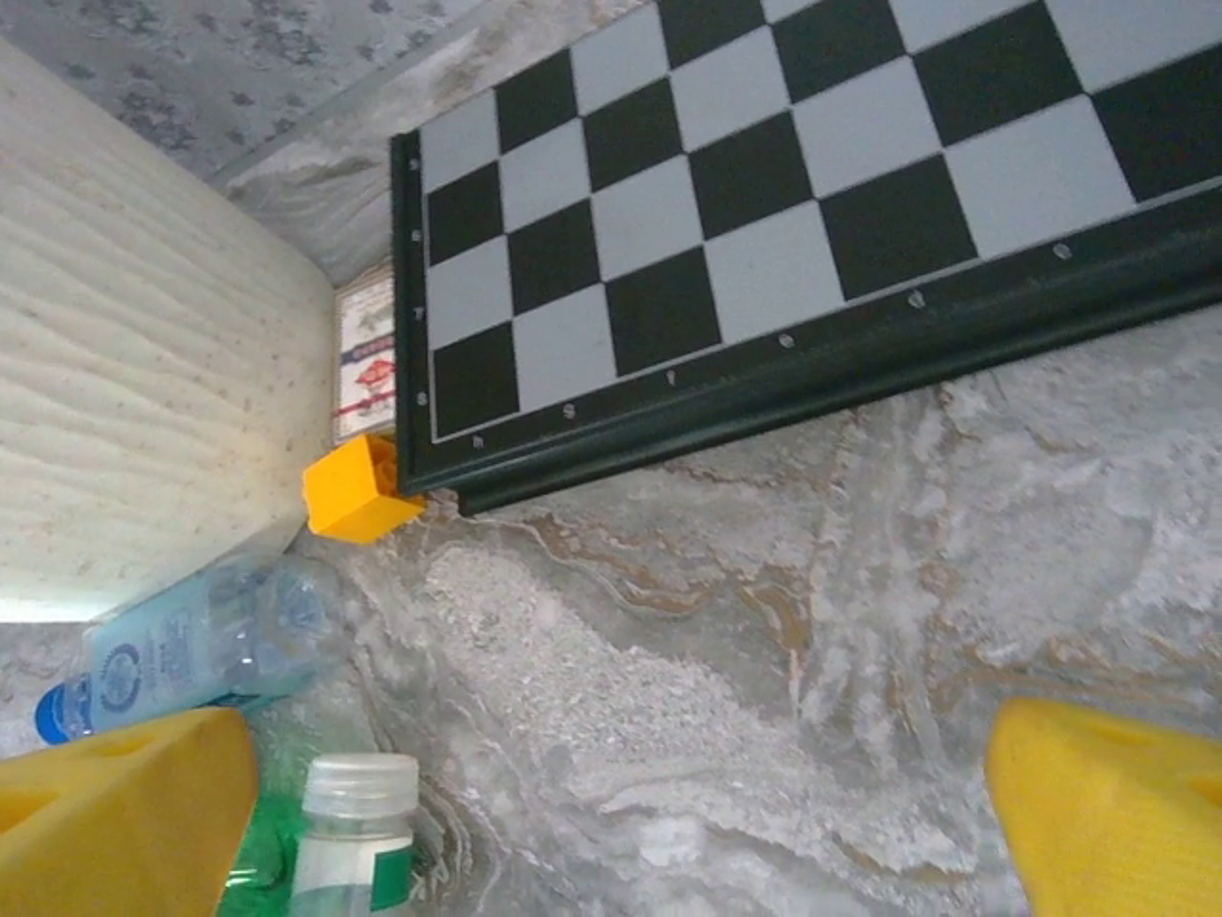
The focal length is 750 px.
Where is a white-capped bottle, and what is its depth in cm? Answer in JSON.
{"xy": [354, 824], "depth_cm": 26.0}
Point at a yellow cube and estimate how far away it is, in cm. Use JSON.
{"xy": [359, 490], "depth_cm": 31.4}
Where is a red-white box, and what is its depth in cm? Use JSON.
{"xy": [367, 352], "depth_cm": 35.3}
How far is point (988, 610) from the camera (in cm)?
22.6
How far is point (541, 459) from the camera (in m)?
0.27
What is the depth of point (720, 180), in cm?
26.2
